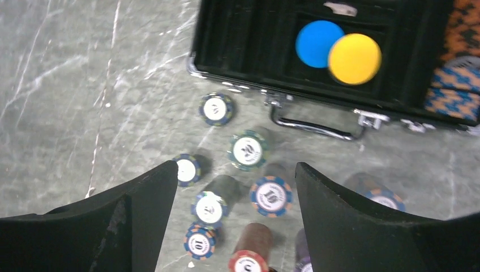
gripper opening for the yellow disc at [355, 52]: 5.3 centimetres
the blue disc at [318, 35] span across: 3.8 centimetres
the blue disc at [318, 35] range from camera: 26.3 centimetres
